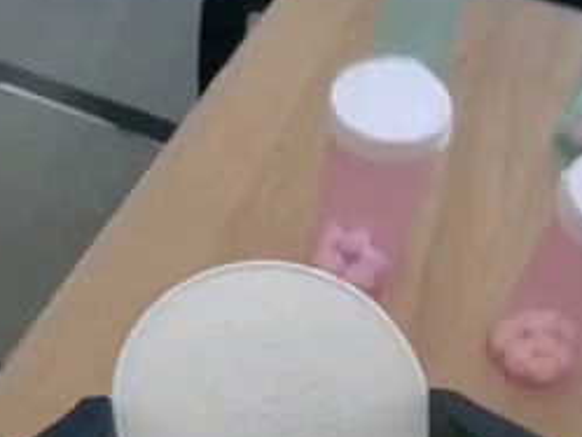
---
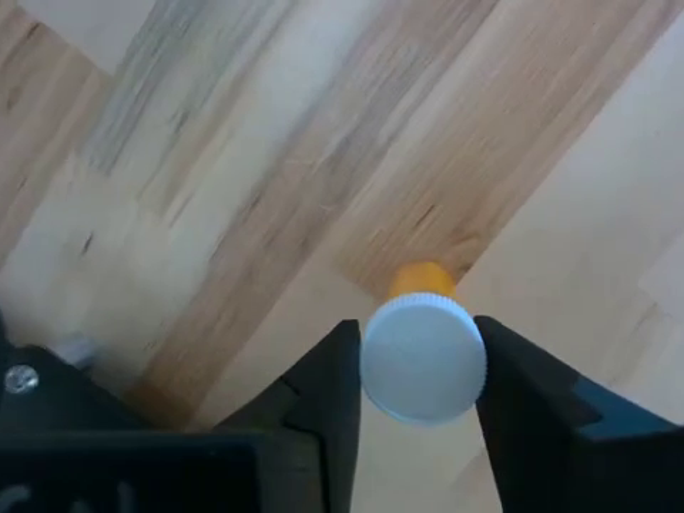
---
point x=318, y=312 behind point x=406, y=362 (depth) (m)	0.069
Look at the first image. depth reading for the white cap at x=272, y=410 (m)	0.096
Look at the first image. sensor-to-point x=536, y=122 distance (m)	0.261
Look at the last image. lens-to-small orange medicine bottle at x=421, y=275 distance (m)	0.136
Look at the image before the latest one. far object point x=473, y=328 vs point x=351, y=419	point x=473, y=328
